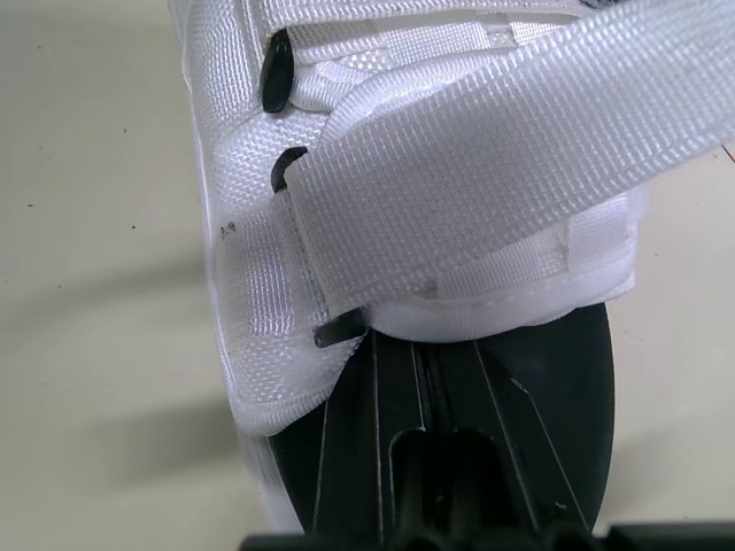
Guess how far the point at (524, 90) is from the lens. Around 5.9 cm
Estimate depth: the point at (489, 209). Around 6.1 cm
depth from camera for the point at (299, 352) Around 7.8 cm
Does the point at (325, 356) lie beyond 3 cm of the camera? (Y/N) Y
